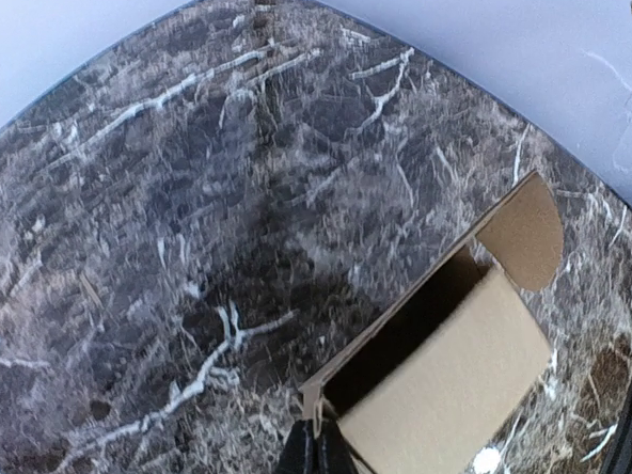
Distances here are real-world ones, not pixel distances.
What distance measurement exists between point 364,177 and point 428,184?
60mm

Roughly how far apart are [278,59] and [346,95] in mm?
94

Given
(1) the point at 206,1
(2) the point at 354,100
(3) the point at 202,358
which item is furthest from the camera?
(1) the point at 206,1

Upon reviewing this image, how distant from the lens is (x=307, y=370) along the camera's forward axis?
23.9cm

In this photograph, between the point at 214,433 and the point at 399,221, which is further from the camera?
the point at 399,221

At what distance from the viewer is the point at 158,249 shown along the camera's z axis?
0.875ft

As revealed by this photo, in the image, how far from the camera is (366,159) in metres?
0.326

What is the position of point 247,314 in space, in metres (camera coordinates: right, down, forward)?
(-0.049, 0.055, 0.252)

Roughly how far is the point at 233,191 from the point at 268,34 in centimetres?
23.8

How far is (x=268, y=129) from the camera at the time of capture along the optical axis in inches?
12.99

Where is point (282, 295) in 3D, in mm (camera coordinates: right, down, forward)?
(-24, 42, 261)

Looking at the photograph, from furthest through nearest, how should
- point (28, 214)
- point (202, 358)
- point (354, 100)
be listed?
1. point (354, 100)
2. point (28, 214)
3. point (202, 358)

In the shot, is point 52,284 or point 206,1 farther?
point 206,1

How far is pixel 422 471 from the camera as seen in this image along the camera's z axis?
0.404 feet

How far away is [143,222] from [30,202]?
130 millimetres

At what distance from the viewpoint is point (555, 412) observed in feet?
0.773

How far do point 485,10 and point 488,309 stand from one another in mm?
414

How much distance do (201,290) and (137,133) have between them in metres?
0.175

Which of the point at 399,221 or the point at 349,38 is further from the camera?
the point at 349,38

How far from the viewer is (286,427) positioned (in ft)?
0.722

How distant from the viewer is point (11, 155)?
0.292 meters

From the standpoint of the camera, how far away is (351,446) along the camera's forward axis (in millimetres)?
124

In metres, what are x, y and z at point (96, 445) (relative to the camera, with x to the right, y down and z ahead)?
(-0.153, 0.145, 0.195)
